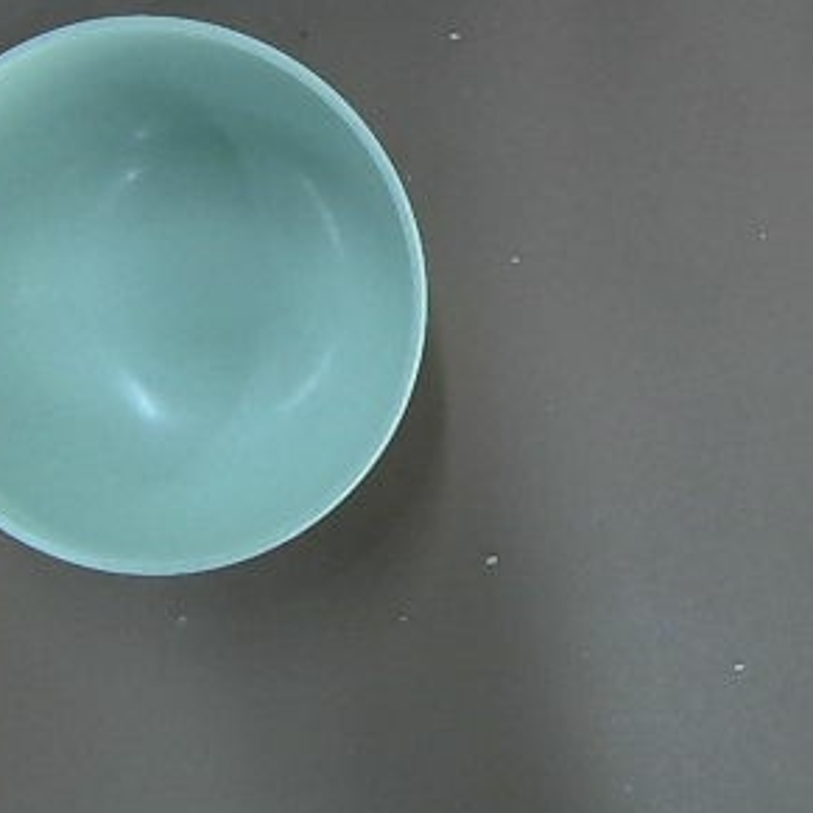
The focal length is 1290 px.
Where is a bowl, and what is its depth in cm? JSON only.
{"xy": [152, 291], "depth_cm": 36.1}
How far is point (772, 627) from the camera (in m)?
0.371
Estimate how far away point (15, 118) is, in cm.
32.4
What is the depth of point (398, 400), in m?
0.314
